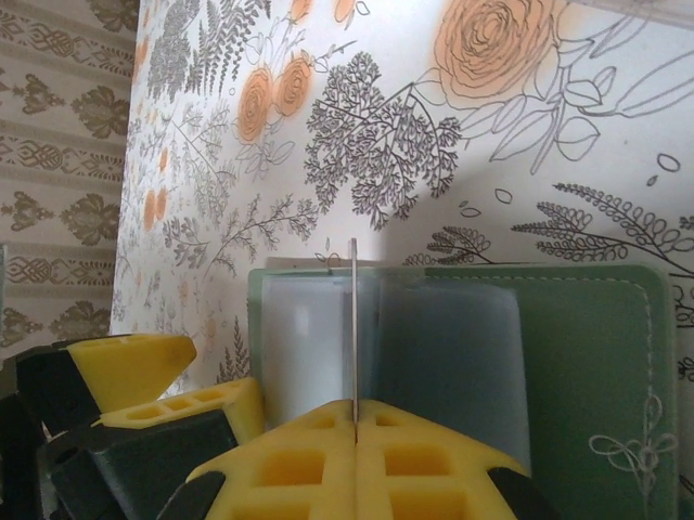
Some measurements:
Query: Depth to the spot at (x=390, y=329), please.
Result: around 12.2 cm
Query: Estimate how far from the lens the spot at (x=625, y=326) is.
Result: around 7.9 cm
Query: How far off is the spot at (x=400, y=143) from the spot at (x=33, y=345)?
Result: around 58.2 cm
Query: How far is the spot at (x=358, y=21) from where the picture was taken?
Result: around 15.9 cm
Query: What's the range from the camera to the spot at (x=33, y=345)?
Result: around 52.2 cm
